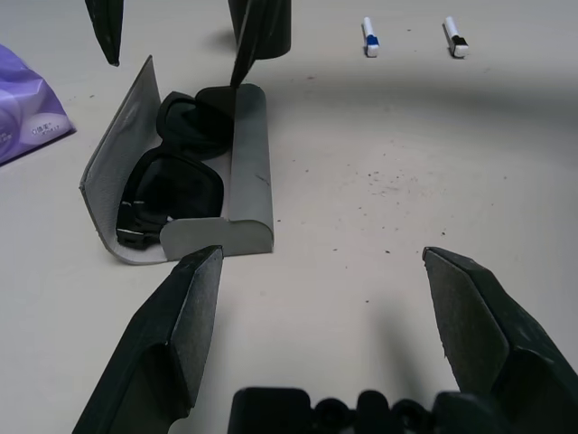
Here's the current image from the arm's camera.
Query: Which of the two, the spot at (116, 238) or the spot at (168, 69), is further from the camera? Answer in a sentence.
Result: Of the two, the spot at (116, 238) and the spot at (168, 69), the farther is the spot at (168, 69).
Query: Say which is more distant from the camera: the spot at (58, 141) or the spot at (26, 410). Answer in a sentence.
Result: As for the spot at (58, 141) and the spot at (26, 410), the farther away is the spot at (58, 141).
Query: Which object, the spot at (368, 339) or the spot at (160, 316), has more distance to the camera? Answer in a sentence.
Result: Of the spot at (368, 339) and the spot at (160, 316), the more distant from the viewpoint is the spot at (368, 339).
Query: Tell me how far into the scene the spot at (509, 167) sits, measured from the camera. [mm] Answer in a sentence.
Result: The depth of the spot at (509, 167) is 224 mm.
